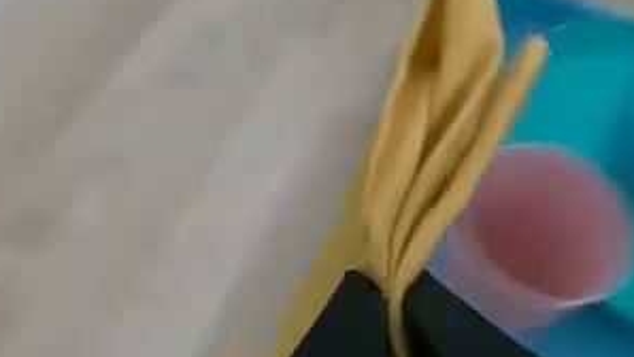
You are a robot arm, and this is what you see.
Distance of pixel (x=484, y=115) from camera < 7.5 cm?
(A) Yes
(B) No
B
How far does pixel (x=430, y=292) lie from the point of view of this shot?
(A) 19 cm
(B) 10 cm
(C) 5 cm
B
What depth would a depth sensor at the camera report for pixel (x=277, y=92)?
(A) 47 cm
(B) 29 cm
(C) 18 cm
A
Give me the range from the camera to pixel (x=366, y=287).
(A) 4 cm
(B) 7 cm
(C) 10 cm
(D) 3 cm
C
What distance is pixel (x=56, y=113) from the camera at?
(A) 20 cm
(B) 44 cm
(C) 9 cm
B
camera to pixel (x=420, y=194) distance pls
(A) 21 cm
(B) 11 cm
B
